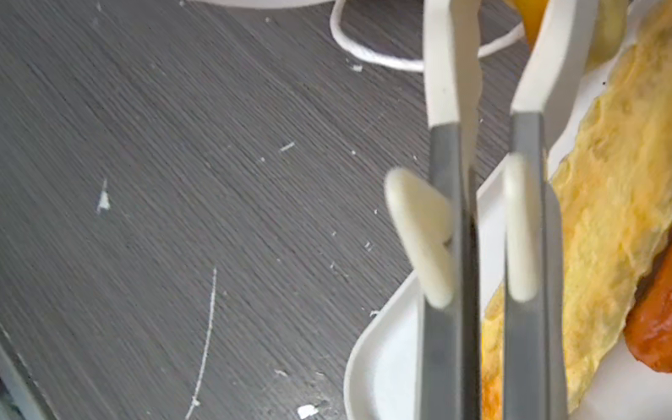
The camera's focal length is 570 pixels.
[request] How far from the camera would you say the spot at pixel (442,44) is? Tell me briefly.
[reply] It's 11.6 cm away.
[request] Estimate how far from the lens the spot at pixel (98,163) is. Tell me briefly.
[reply] Around 41.7 cm.
[request] Can you tell how far the spot at pixel (396,203) is from the camera? Tell me briefly.
[reply] 8.8 cm.
